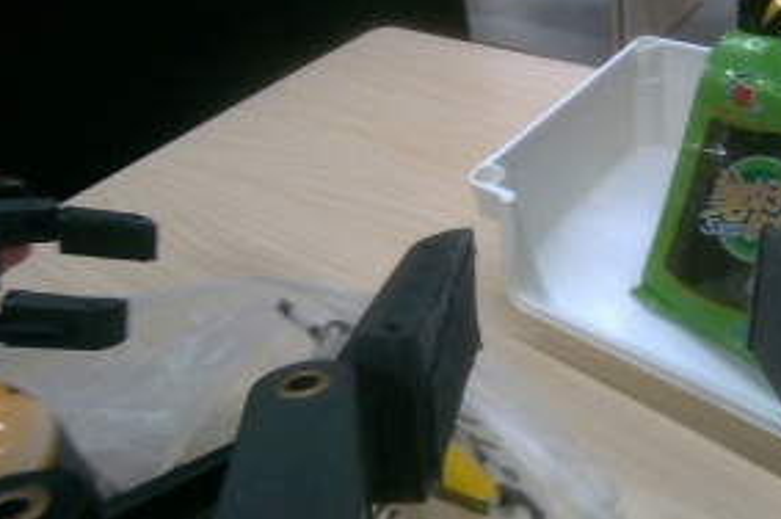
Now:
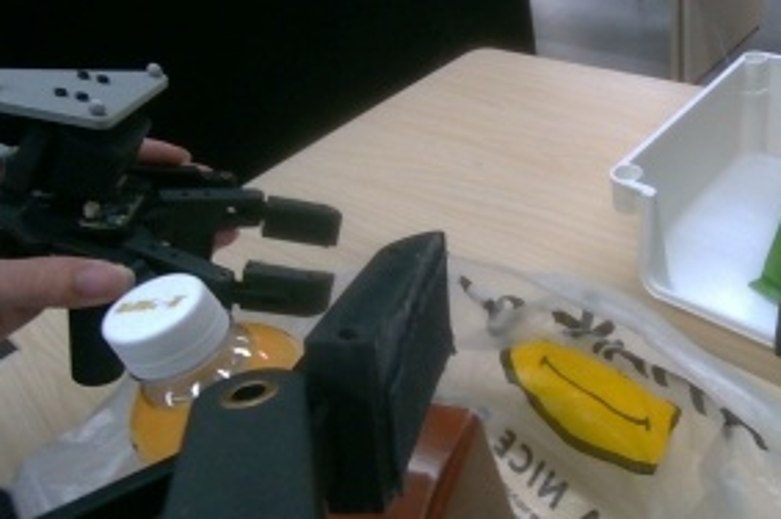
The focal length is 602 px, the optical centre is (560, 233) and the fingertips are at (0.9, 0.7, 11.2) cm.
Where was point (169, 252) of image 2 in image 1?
out of view
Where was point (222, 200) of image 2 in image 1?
[2, 212]
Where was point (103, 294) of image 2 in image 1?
out of view
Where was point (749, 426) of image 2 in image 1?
[532, 501]
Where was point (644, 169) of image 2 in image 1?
[507, 170]
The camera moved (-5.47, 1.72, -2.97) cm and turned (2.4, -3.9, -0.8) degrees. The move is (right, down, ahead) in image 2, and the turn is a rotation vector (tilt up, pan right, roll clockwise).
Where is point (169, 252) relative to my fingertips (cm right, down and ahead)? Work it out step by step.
Match in image 1: out of view, so can't triangulate
Estimated depth ≈ 26.3 cm
Right of the camera = (x − centre x) × depth / focal length = (169 − 560) × 26.3 / 602 = -17.1 cm
Down from the camera = (y − centre y) × depth / focal length = (252 − 233) × 26.3 / 602 = 0.8 cm
From the fingertips = (right, down, depth) − fingertips = (-17.1, 0.8, 26.3) − (0.9, 0.7, 11.2) = (-18.0, 0.1, 15.1) cm
Would closing now pinch that exact spot? no
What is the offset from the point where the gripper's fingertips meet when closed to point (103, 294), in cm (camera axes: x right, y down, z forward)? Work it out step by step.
Match in image 1: out of view, so can't triangulate
Estimated depth ≈ 23.8 cm
Right of the camera ≈ -18.3 cm
Down from the camera ≈ 2.4 cm
From the fingertips = (right, down, depth) − fingertips = (-18.3, 2.4, 23.8) − (0.9, 0.7, 11.2) = (-19.2, 1.7, 12.6) cm
Would closing now pinch that exact spot? no
